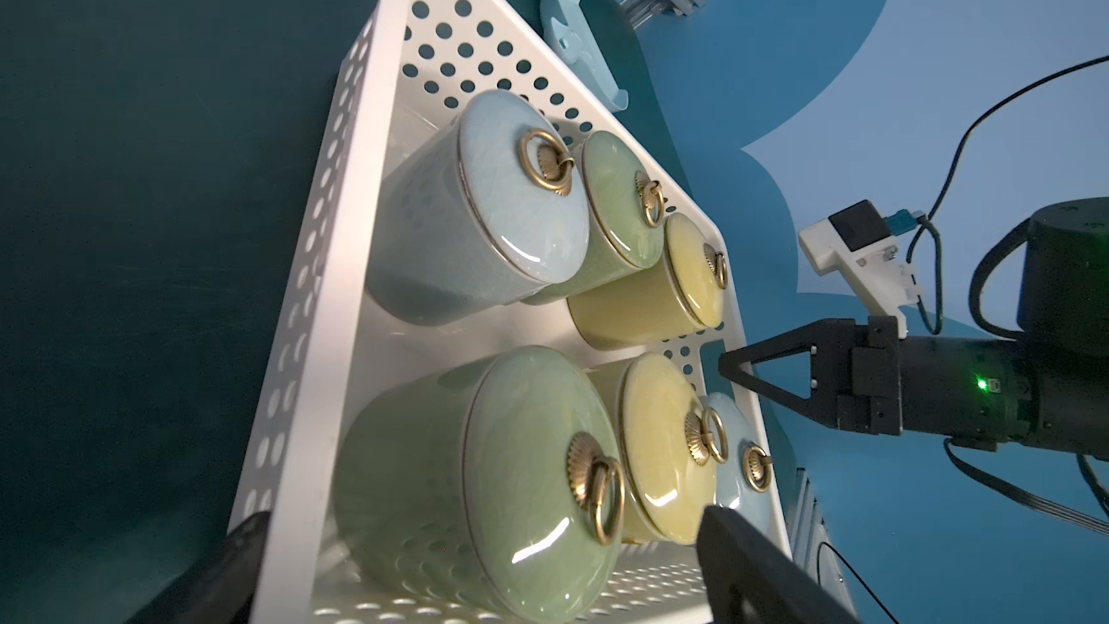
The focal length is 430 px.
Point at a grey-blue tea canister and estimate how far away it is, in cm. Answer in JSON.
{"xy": [480, 236], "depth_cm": 15.0}
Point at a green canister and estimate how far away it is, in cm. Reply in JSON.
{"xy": [502, 515], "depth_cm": 11.7}
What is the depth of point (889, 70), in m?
0.523
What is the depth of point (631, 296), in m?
0.281
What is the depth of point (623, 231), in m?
0.224
